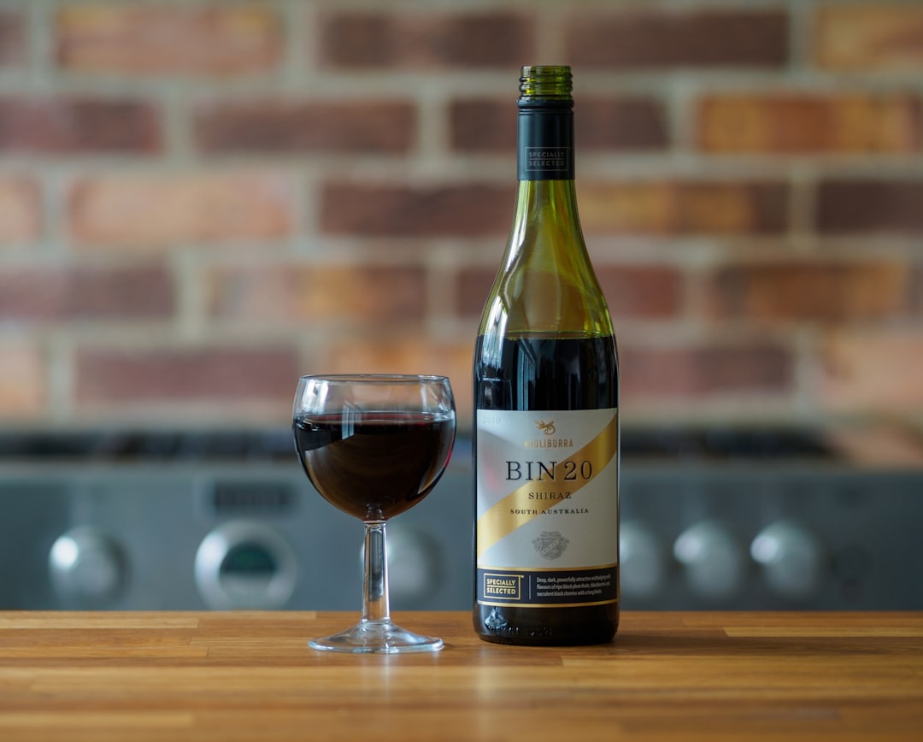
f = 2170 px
Give me the width of the gold bottle label, please. I need it in cm. Digits only.

10

Give me the width of the wine glass, please. I need it in cm. Digits only.

7

Give me the width of the wine bottle, please. I need it in cm. Digits only.

7

Which one is physically bigger: the wine glass, or the wine bottle?

wine bottle

